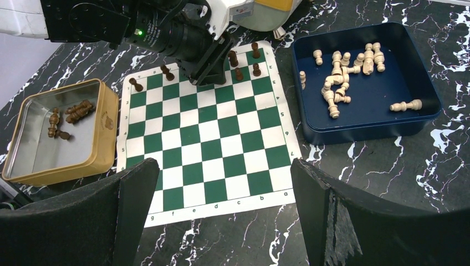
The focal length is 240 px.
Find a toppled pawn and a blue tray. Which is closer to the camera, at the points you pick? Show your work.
Toppled pawn: pixel (168, 75), depth ≈ 50.2 cm
Blue tray: pixel (398, 81), depth ≈ 40.7 cm
Comparison: 40.7 < 50.2
Answer: blue tray
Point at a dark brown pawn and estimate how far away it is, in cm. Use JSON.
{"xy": [132, 81], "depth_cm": 49.0}
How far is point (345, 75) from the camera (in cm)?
41.6
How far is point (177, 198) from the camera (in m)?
0.402
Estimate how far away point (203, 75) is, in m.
0.388
